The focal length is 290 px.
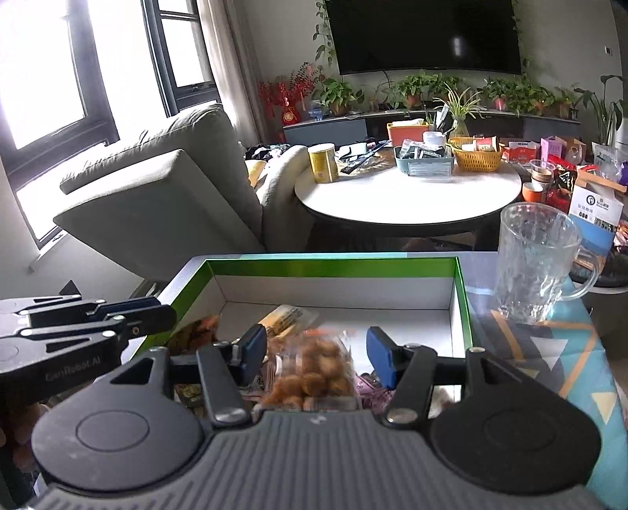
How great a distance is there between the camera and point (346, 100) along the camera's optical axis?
2.047m

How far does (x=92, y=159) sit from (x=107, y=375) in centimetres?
79.8

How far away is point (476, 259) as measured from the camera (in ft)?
1.108

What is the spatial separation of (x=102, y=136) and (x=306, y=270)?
146.0 cm

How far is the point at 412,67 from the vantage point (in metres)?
1.894

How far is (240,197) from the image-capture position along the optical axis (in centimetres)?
68.9

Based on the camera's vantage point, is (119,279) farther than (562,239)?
Yes

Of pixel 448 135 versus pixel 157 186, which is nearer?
pixel 157 186

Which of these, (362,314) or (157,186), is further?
(157,186)

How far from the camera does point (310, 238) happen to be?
3.799 feet

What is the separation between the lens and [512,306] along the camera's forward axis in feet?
0.788

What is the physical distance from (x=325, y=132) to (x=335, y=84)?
0.415 m

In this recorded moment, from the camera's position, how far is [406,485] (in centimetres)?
3.6

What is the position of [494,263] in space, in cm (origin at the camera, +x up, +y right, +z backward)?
(-0.2, 22.8, -32.4)

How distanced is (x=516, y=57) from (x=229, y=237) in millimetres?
2670

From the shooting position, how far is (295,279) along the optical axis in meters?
0.308

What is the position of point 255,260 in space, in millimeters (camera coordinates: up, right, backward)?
(1, -65, -310)

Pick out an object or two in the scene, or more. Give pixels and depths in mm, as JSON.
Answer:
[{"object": "desk", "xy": [550, 353], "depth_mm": 202}, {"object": "green-rimmed box", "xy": [334, 268], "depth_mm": 287}]
